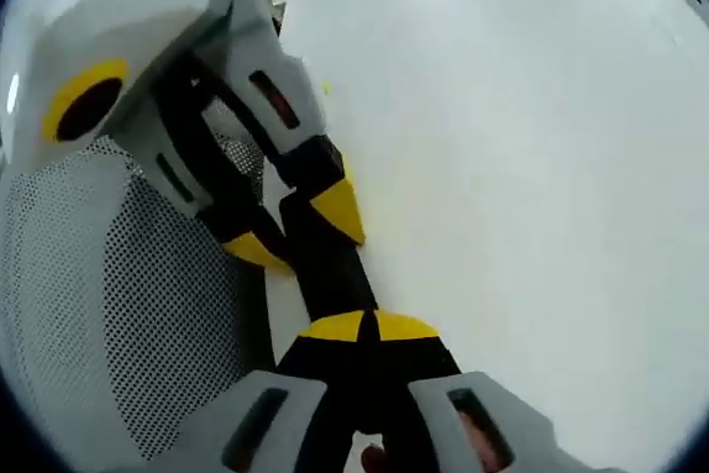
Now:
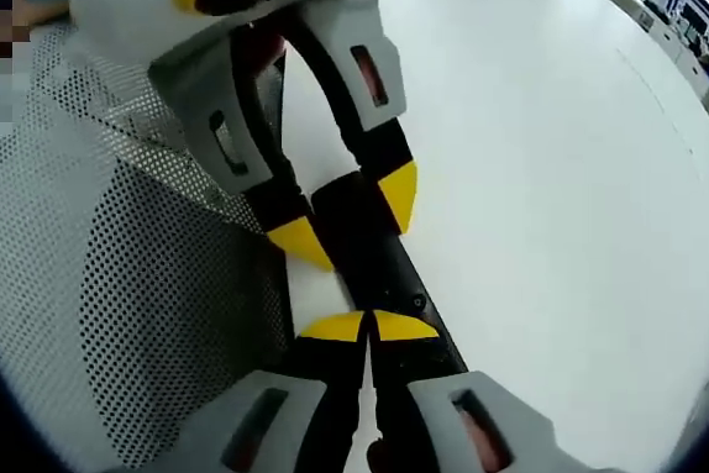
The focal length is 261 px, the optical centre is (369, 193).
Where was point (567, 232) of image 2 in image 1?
[579, 234]
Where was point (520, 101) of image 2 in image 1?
[530, 75]
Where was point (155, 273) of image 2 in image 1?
[163, 276]
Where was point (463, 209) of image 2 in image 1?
[452, 208]
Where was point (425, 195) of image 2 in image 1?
[410, 193]
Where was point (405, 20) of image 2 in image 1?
out of view
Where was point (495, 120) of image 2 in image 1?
[498, 100]
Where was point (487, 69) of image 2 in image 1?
[491, 41]
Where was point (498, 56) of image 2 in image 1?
[505, 24]
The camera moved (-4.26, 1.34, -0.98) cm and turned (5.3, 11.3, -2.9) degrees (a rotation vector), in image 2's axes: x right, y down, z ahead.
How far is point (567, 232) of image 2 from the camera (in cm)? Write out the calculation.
Match in image 1: (579, 234)
Lens distortion: too large to triangulate
Estimated depth ≈ 14.4 cm
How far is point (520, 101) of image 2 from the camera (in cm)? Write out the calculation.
Match in image 1: (530, 75)
Lens distortion: too large to triangulate
Estimated depth ≈ 19.6 cm
